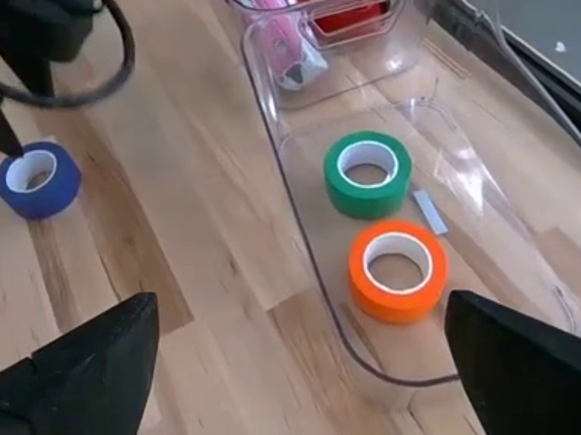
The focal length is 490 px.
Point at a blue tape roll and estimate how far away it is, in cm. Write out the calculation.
Position in the image: (37, 200)
Edge pixels: (7, 204), (69, 157)
Apparent size = sqrt((69 - 7)**2 + (204 - 157)**2) = 78 px
True size ~ 5.9 cm
Distance = focal length * true size / apparent size = 490 * 5.9 / 78 = 37.1 cm
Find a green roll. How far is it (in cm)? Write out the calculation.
Position in the image: (370, 202)
Edge pixels: (359, 217), (373, 131)
Apparent size = sqrt((373 - 359)**2 + (217 - 131)**2) = 87 px
True size ~ 6.5 cm
Distance = focal length * true size / apparent size = 490 * 6.5 / 87 = 36.6 cm
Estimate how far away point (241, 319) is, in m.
0.330
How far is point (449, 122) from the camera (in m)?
0.397
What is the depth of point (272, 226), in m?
0.365
